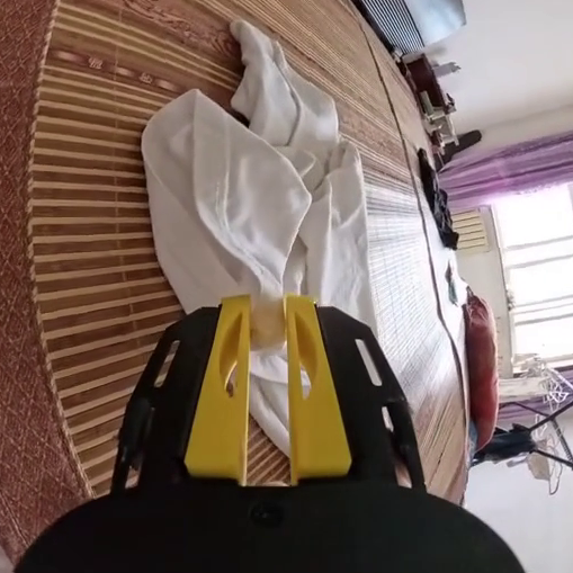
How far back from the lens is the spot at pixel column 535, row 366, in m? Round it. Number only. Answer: 3.58
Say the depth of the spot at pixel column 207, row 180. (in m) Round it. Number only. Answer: 0.22
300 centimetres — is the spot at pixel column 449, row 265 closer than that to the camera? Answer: yes
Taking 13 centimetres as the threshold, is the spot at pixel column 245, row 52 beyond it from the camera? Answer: yes
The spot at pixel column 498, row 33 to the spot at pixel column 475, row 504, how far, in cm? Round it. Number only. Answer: 462
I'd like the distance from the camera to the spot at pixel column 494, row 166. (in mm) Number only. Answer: 3653
